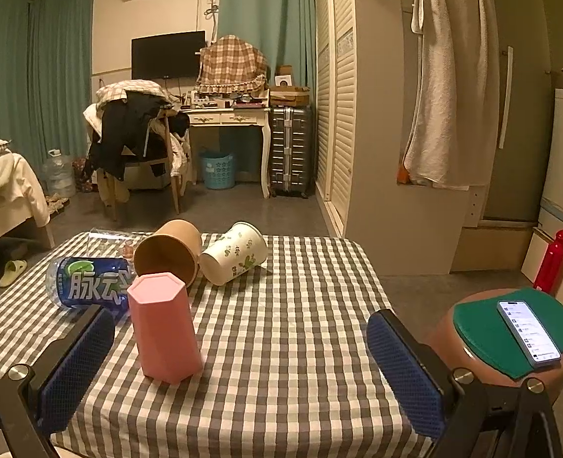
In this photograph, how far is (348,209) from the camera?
1.278 metres

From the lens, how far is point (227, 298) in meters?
0.393

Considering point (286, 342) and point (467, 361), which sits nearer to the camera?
point (286, 342)

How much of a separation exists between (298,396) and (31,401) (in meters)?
0.248

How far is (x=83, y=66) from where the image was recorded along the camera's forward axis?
2403mm

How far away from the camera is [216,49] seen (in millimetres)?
2281

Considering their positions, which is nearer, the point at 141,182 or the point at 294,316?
the point at 294,316

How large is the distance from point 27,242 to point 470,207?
8.284 ft

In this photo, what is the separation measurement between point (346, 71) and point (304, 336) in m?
1.576

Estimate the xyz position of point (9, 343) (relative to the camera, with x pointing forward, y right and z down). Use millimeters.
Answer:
(243, -330, 149)

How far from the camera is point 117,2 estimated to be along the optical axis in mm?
2114

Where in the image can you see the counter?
(291, 358)

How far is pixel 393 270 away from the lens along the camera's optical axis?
1405mm

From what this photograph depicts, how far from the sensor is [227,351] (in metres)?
0.303

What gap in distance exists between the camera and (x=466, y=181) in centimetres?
120.2

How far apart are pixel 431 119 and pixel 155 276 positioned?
3.970 feet

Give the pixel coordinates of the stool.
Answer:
[503, 333]

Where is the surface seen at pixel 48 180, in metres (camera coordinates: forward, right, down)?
(2.155, -2.108, -0.436)
